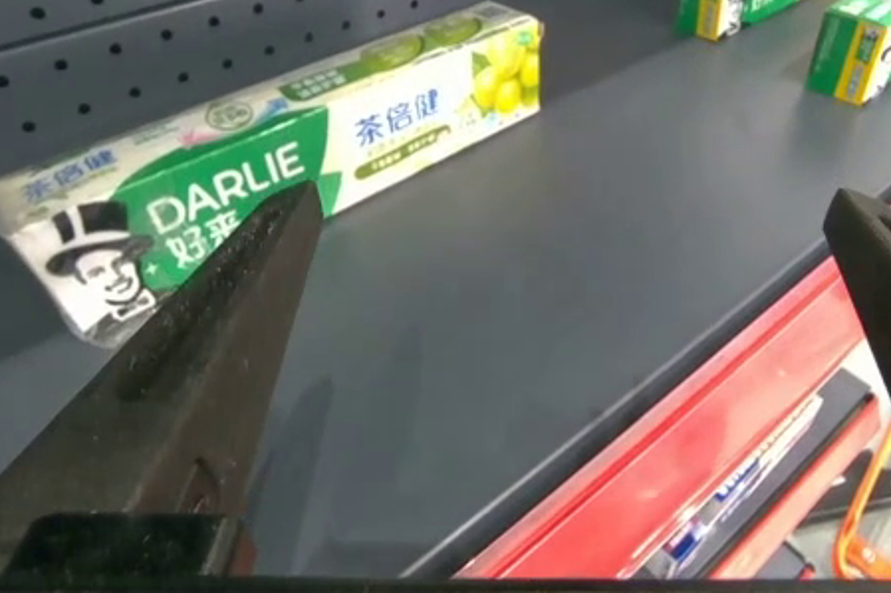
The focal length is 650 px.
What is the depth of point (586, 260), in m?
0.262
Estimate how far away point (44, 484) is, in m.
0.067
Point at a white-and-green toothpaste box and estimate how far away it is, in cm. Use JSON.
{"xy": [114, 217], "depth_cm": 22.0}
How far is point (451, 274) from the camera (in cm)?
25.7
